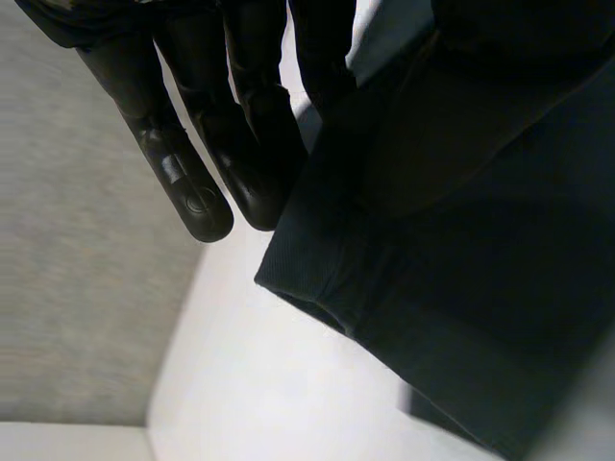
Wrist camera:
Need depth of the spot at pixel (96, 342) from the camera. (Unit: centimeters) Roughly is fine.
66 centimeters
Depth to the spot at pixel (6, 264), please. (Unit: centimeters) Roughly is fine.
58 centimeters
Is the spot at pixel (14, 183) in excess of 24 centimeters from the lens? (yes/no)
yes
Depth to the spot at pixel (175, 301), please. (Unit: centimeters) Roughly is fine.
72 centimeters
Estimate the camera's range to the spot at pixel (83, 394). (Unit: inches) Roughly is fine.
26 inches
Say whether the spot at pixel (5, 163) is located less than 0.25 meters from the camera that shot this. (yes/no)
no
